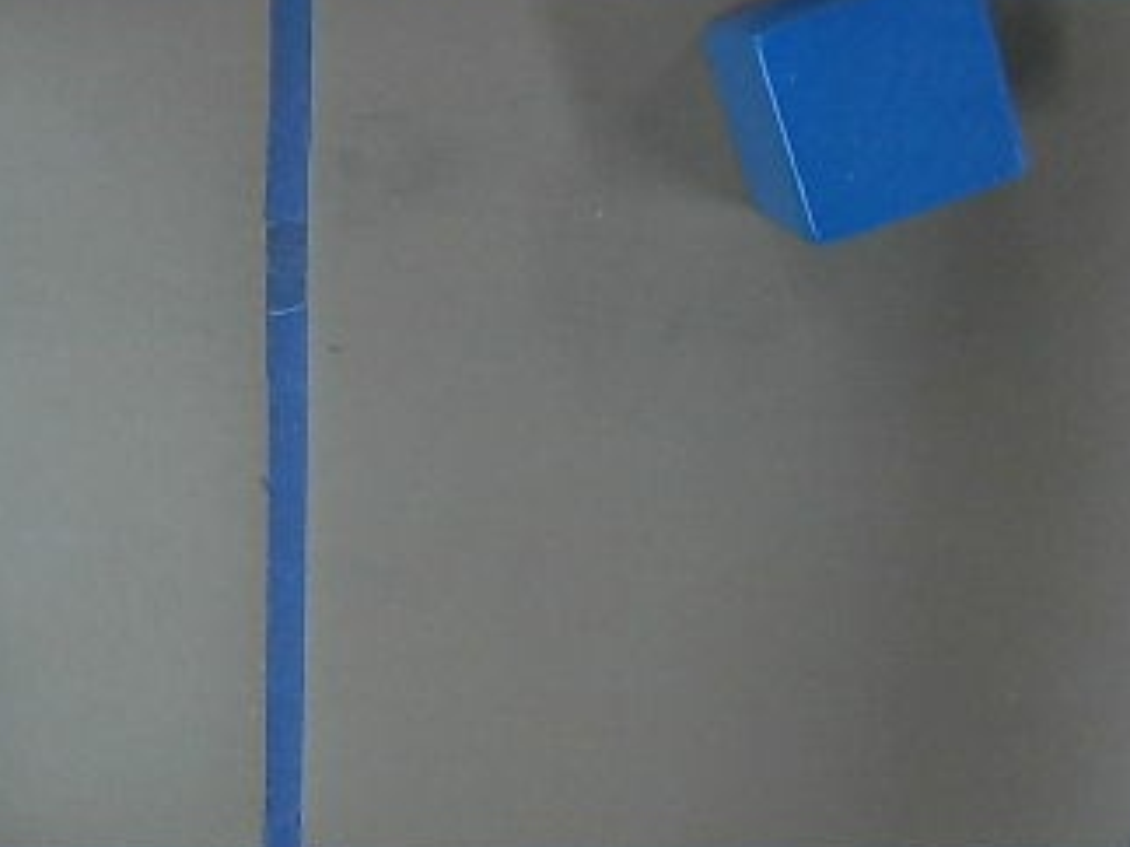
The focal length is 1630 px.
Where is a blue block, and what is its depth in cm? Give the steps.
Position in the image: (858, 85)
Endpoints: (737, 141), (1000, 54)
Apparent size = √((1000 − 737)² + (141 − 54)²) = 277 px
True size ≈ 6.0 cm
Depth = focal length × true size / apparent size = 1630 × 6.0 / 277 = 35.3 cm
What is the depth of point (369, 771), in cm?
43.7
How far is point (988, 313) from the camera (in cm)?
41.1
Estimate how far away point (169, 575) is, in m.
0.424
